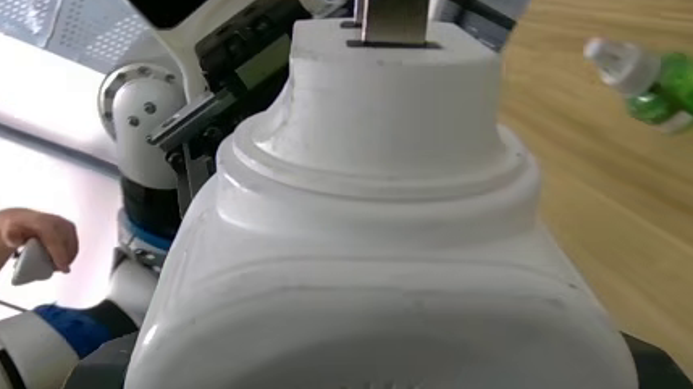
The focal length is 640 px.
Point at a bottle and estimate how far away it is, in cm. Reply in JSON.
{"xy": [671, 91], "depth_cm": 38.2}
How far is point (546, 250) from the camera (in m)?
0.068
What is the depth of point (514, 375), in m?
0.064
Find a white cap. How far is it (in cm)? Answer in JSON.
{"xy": [630, 70], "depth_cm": 37.7}
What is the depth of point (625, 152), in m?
0.432
